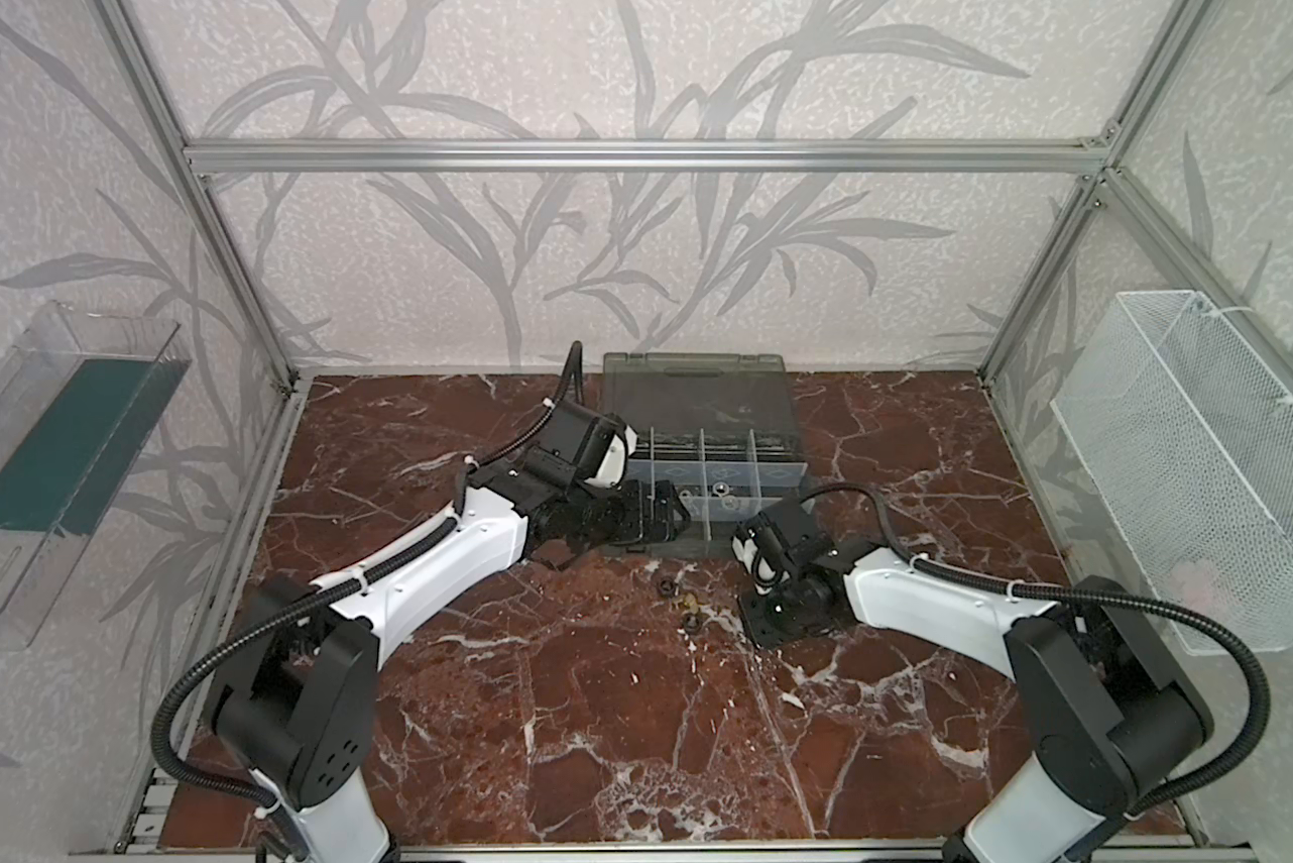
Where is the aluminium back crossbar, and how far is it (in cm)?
(671, 156), 99.0 cm
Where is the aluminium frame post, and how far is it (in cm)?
(1038, 282), 111.4 cm
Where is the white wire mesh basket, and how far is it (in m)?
(1271, 553), 0.614 m
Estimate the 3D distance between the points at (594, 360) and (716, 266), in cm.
26.1
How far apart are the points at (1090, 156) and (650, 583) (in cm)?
79.9
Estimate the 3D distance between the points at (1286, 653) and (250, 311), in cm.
133.2
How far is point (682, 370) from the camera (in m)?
1.24
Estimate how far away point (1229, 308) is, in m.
0.79
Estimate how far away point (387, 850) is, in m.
0.66
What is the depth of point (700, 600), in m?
0.97
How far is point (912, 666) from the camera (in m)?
0.92
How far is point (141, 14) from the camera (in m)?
0.85
